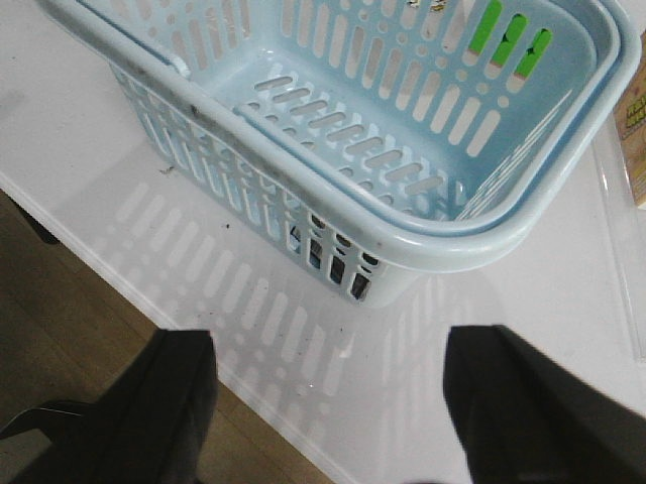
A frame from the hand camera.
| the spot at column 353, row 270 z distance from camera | 320mm |
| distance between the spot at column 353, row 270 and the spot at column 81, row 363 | 981mm |
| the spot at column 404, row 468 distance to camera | 342mm |
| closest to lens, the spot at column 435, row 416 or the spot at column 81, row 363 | The spot at column 435, row 416 |
